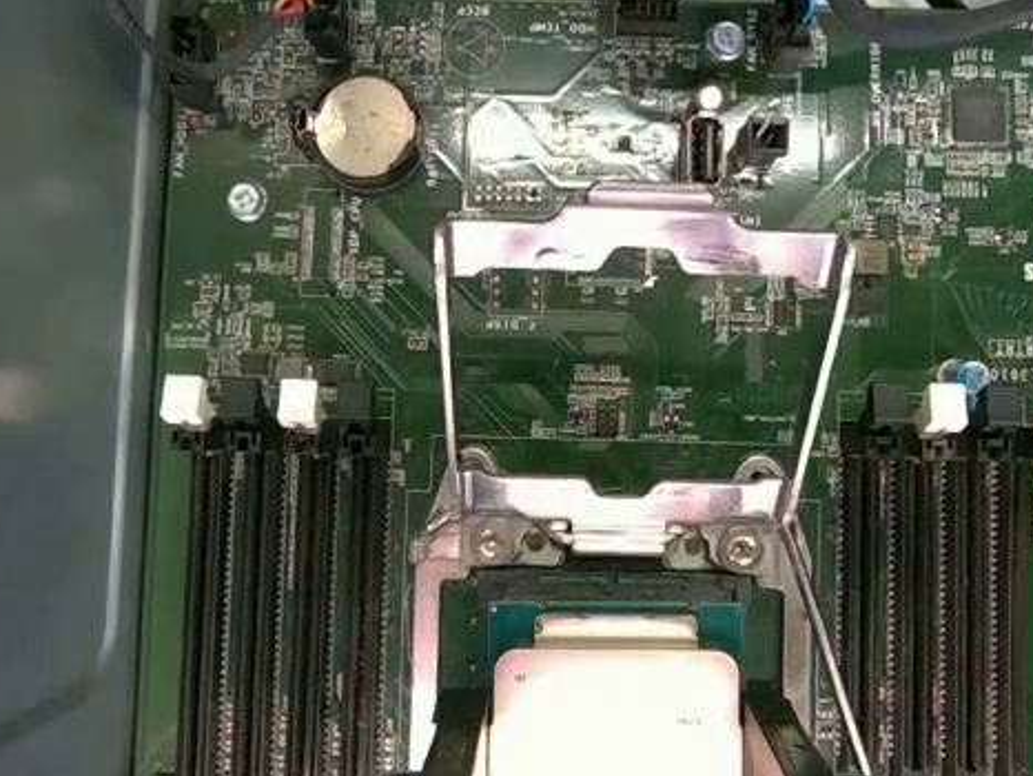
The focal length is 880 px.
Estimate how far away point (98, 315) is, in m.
0.155
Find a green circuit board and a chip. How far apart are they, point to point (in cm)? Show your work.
Green circuit board: at (628, 375), depth ≈ 17.2 cm
Chip: at (978, 103), depth ≈ 17.6 cm
Offset in the image plane ≈ 9.0 cm
Depth offset = 17.6 - 17.2 = 0.4 cm
Distance = √(offset in the image plane² + depth offset²) = √(9.0² + 0.4²) = 9.0 cm
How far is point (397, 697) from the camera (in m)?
0.166
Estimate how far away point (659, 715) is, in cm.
14.7
